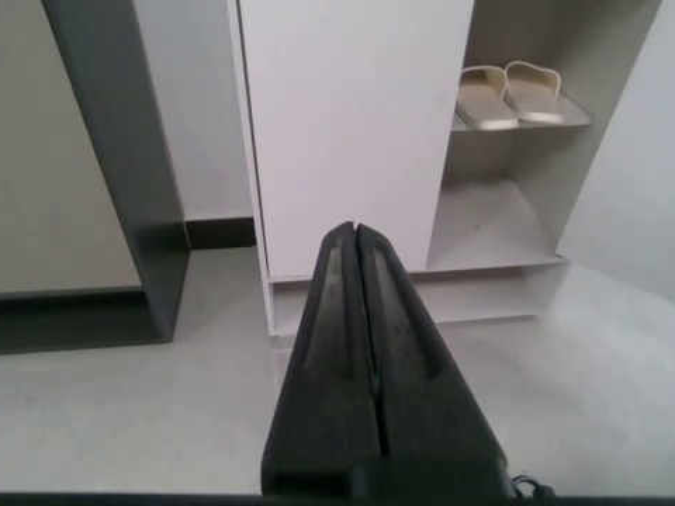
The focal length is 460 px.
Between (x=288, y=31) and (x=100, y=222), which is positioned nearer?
(x=288, y=31)

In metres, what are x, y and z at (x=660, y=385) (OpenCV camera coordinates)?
(0.487, 0.201, 0.709)

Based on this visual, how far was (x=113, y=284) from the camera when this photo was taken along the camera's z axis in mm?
632

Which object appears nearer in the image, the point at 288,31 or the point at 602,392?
the point at 288,31

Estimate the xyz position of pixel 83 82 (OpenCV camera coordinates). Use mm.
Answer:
(-267, -180, 471)

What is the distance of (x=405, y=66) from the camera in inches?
19.25

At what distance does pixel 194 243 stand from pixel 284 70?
0.514 meters

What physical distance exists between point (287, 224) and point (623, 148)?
0.432 metres

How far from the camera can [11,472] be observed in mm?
572

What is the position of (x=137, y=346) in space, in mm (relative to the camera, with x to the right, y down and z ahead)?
(-323, 151, 721)

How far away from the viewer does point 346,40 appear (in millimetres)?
465

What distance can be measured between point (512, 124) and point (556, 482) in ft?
1.513

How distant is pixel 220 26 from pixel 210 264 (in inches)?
16.25

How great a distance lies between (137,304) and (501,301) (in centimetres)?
58.9

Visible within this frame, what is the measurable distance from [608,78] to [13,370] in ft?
3.064

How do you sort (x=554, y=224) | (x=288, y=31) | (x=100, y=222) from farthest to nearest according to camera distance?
1. (x=554, y=224)
2. (x=100, y=222)
3. (x=288, y=31)

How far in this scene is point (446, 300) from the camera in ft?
2.540

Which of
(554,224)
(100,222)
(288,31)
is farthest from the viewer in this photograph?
(554,224)

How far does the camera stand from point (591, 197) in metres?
0.639

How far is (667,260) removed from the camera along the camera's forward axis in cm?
61.7

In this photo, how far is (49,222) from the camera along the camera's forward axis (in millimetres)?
557

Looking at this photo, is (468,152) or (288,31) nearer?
(288,31)

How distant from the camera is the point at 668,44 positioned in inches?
20.18
